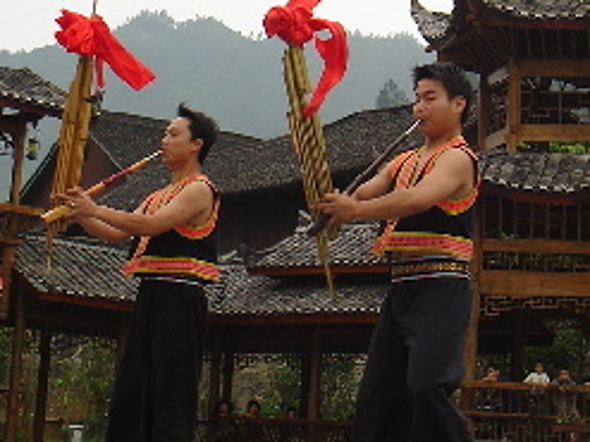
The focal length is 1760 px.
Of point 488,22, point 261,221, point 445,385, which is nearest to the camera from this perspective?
point 445,385

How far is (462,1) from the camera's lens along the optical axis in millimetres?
23538

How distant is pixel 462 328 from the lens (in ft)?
22.7

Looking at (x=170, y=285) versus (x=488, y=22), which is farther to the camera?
(x=488, y=22)

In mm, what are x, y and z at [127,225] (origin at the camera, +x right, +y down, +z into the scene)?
(-720, 20, 7630)

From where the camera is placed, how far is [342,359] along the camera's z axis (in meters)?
34.4

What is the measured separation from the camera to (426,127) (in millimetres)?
7092

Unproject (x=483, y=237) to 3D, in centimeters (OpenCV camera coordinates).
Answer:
(249, 22, 2318)

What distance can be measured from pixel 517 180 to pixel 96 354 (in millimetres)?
21290

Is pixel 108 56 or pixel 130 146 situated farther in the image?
pixel 130 146

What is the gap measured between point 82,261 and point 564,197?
8.98m

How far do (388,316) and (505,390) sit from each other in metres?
16.0

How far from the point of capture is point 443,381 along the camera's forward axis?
6.71 m

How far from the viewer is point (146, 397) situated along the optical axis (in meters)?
7.98

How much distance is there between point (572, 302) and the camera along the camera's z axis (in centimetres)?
2288

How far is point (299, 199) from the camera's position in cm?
3990

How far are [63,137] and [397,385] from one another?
1.97 meters

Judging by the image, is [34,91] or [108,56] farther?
[34,91]

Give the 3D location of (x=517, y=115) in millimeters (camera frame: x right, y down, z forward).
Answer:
(2996, -1417, 23647)

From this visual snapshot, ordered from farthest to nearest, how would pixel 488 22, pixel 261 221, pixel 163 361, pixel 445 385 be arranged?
pixel 261 221 → pixel 488 22 → pixel 163 361 → pixel 445 385

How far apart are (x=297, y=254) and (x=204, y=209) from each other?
19677 mm

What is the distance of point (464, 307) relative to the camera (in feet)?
22.8

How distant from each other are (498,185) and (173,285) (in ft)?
47.9
